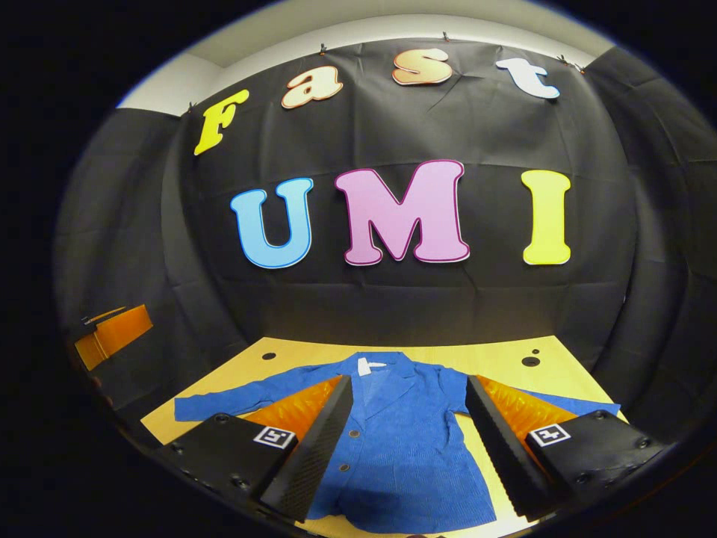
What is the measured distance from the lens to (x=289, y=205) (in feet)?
2.38

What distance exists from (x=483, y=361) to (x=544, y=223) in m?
0.50

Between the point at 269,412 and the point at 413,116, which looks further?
the point at 413,116

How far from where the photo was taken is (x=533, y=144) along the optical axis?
0.48 m

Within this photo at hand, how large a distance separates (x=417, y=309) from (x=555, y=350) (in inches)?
18.83

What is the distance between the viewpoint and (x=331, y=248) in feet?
2.41

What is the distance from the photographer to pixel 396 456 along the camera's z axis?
0.864 ft

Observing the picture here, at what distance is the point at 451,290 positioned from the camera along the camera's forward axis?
66.2 centimetres

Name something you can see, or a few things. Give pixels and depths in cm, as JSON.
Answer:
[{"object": "pale wooden worktop", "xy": [491, 359], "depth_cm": 55.9}, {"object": "blue buttoned jacket", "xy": [402, 433], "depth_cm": 31.7}]

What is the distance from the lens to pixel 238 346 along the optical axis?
862 millimetres

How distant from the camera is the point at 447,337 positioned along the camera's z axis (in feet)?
2.30

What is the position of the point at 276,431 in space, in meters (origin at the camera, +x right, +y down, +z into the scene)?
(-0.036, 0.069, 0.068)

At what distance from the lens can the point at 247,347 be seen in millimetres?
884

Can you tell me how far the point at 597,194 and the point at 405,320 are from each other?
0.83m

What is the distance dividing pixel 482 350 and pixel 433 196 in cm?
54.2

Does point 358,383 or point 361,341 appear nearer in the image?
point 358,383

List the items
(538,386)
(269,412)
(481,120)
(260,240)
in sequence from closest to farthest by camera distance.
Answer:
(269,412)
(538,386)
(481,120)
(260,240)

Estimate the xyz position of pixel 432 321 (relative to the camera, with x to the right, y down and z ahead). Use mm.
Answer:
(225, 187, 700)
